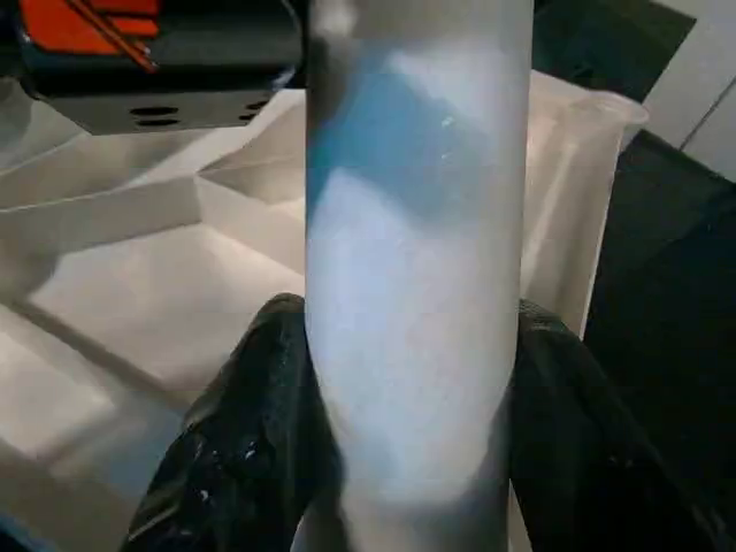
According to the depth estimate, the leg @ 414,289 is 0.076 m from the camera.
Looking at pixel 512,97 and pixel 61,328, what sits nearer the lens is pixel 512,97.
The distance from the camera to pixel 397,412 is 0.078 m.
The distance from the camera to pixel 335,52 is 0.076 m.
